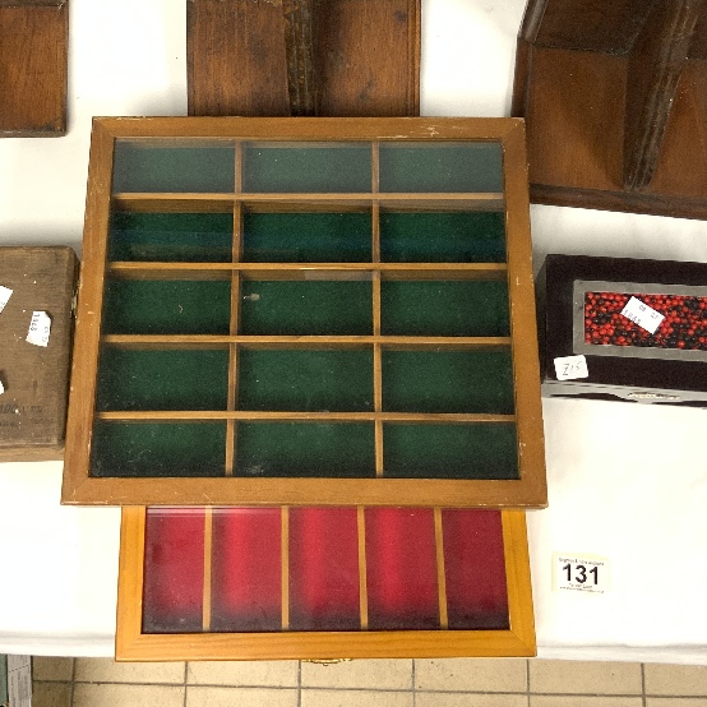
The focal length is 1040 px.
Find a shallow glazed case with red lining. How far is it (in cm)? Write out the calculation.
Pixel: (323, 583)
Endpoints: (120, 583), (526, 583)
Size in pixels = 526 - 120 = 406 px
Physical size ≈ 31.1 cm
Depth = focal length · physical size / size in pixels = 1040 · 31.1 / 406 = 79.7 cm
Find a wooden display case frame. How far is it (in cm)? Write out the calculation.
Pixel: (372, 340)
Endpoints: (77, 328), (532, 320)
Size in pixels = √((532 - 77)² + (328 - 320)²) = 455 px
Physical size ≈ 34.3 cm
Depth = focal length · physical size / size in pixels = 1040 · 34.3 / 455 = 78.4 cm
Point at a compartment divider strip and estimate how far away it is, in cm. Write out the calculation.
Pixel: (306, 415)
Endpoints: (96, 415), (513, 419)
Size in pixels = √((513 - 96)² + (419 - 415)²) = 417 px
Physical size ≈ 31.2 cm
Depth = focal length · physical size / size in pixels = 1040 · 31.2 / 417 = 77.8 cm
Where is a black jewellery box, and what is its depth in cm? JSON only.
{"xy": [660, 331], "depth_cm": 81.4}
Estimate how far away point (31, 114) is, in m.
0.907
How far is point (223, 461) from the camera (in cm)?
77.1
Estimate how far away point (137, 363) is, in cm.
79.9
